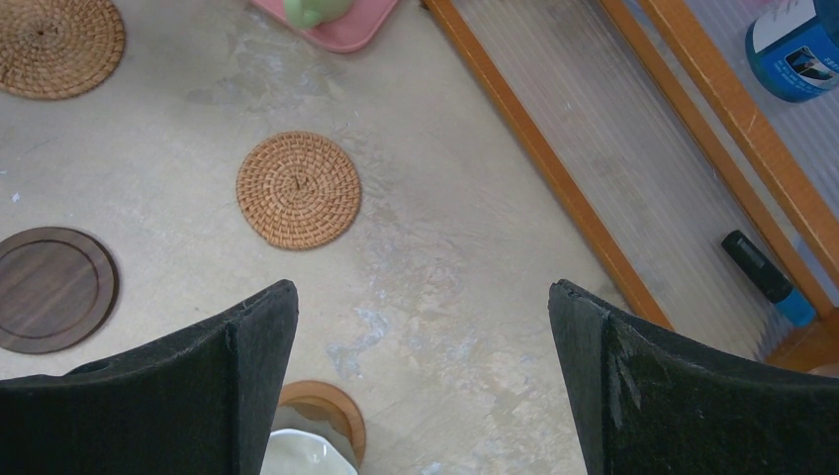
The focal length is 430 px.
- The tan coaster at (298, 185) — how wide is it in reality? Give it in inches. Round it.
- around 4 in
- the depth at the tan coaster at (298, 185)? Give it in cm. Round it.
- around 35 cm
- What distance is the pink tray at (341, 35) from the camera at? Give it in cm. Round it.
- around 38 cm
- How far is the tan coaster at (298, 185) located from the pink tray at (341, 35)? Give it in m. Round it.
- around 0.14 m
